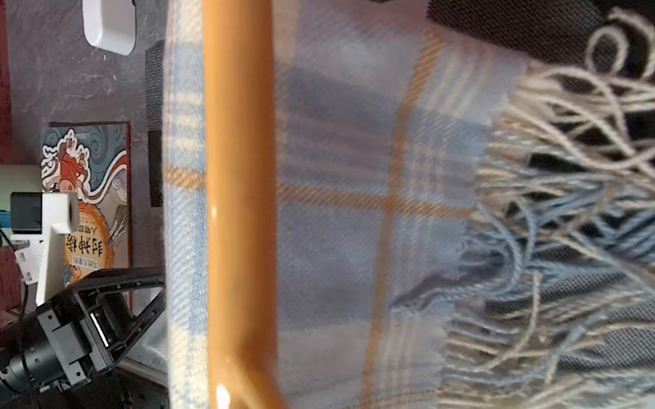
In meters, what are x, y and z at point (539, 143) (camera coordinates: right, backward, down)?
(0.115, -0.290, -0.030)

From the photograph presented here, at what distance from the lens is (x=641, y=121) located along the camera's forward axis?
11.15 inches

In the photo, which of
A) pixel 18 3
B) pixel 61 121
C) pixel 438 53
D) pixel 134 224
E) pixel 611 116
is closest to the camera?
pixel 438 53

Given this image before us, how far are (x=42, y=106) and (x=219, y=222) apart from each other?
638mm

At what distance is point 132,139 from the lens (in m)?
0.492

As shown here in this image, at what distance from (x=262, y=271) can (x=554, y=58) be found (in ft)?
0.916

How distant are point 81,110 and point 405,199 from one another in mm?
461

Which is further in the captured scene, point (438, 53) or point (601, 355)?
point (601, 355)

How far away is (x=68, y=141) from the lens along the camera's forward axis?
1.760ft

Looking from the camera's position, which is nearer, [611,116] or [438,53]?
[438,53]

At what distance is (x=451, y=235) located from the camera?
0.923 feet

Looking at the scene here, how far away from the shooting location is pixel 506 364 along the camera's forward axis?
30.6 cm

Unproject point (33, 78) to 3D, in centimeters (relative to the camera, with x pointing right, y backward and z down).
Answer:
(-40.9, -58.5, -16.6)

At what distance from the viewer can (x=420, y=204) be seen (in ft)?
0.846

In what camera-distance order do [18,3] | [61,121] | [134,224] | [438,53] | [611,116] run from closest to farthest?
[438,53]
[611,116]
[134,224]
[61,121]
[18,3]

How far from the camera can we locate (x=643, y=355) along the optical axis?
0.949ft

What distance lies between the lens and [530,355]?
306 mm

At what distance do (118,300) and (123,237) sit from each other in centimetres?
18.3

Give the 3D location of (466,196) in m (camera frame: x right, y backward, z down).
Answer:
(0.075, -0.282, -0.003)

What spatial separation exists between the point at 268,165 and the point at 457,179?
21.2 cm

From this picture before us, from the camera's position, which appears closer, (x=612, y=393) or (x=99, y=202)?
(x=612, y=393)

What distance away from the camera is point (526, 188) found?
291mm

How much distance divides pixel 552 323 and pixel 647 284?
4.9cm
